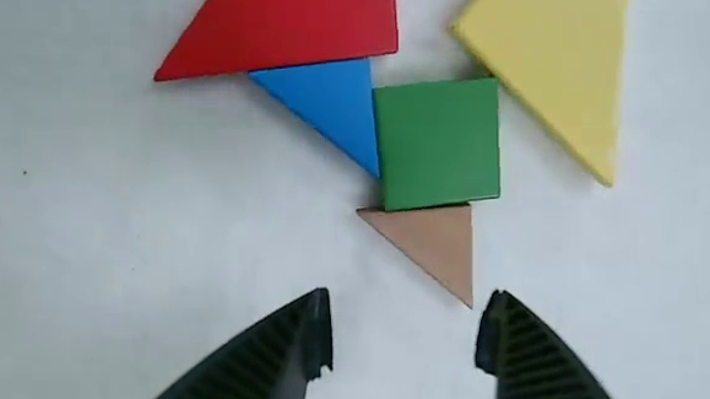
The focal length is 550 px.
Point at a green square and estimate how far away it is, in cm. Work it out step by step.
Location: (437, 128)
Edges: (435, 82), (445, 204)
Span in the image = sqrt((445 - 435)^2 + (204 - 82)^2) = 122 px
True span: about 3.4 cm
Distance from the camera = focal length * true span / span in the image = 550 * 3.4 / 122 = 15.3 cm
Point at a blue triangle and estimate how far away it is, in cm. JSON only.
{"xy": [330, 93], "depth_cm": 15.0}
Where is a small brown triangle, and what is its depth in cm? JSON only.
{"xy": [434, 237], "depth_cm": 16.3}
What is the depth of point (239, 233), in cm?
16.9
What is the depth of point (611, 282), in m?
0.184
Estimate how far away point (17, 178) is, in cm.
16.0
